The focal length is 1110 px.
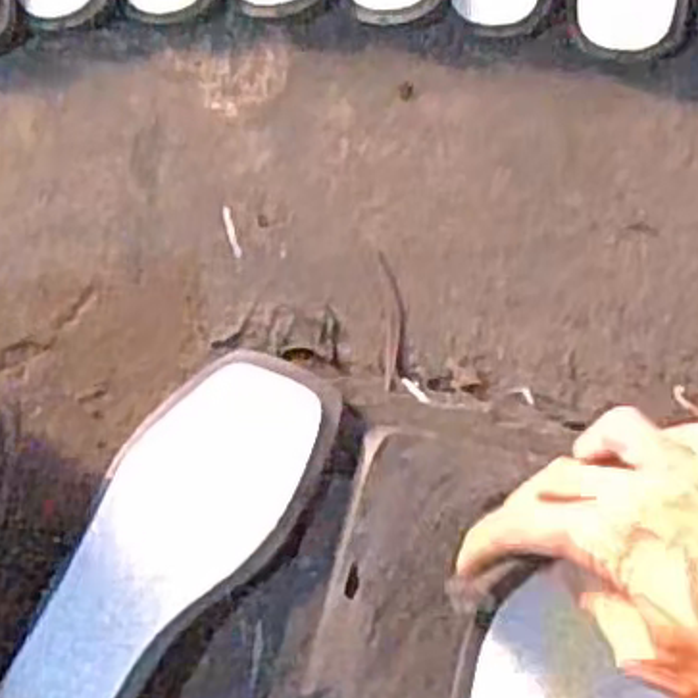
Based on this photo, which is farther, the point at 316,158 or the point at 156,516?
the point at 316,158

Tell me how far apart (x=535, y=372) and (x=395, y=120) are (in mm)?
169

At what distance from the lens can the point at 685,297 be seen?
635mm

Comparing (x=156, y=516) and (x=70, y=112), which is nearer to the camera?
(x=156, y=516)

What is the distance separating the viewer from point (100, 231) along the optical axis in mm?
631

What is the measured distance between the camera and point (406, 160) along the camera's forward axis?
0.65 meters

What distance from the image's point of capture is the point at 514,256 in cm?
63.9

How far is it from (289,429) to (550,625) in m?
0.15

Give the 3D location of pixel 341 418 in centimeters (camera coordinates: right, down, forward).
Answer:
(-0.4, 3.6, 58.6)

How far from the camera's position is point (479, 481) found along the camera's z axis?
56.8 centimetres

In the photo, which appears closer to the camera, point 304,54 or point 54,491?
point 54,491

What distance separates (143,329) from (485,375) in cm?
19.1

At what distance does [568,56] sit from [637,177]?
0.274 feet

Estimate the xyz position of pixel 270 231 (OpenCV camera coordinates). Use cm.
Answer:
(-4.5, -6.7, 63.2)

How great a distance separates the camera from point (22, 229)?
630 millimetres

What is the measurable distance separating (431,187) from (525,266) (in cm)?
7.0

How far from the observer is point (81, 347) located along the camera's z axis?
611 millimetres

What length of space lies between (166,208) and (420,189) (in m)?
0.15

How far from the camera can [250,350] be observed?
23.54 inches

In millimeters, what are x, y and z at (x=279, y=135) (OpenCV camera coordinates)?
(-41, -126, 650)

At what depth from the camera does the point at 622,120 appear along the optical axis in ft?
2.17
